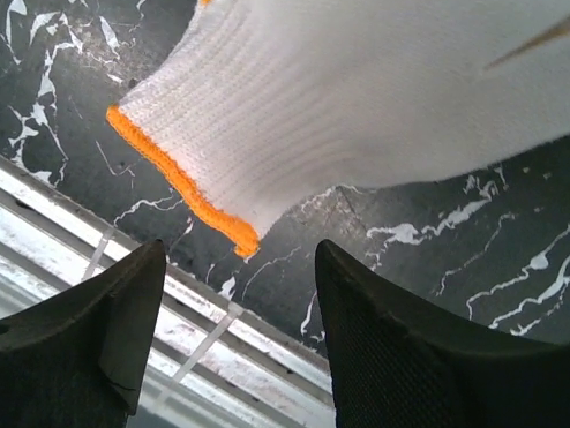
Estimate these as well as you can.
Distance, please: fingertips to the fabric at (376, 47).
approximately 8.1 cm
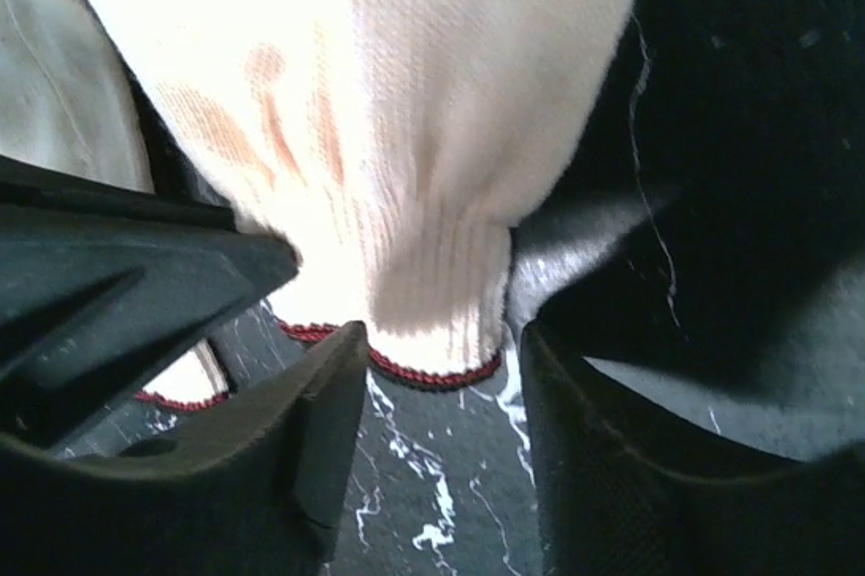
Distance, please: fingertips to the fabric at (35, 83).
approximately 15.1 cm
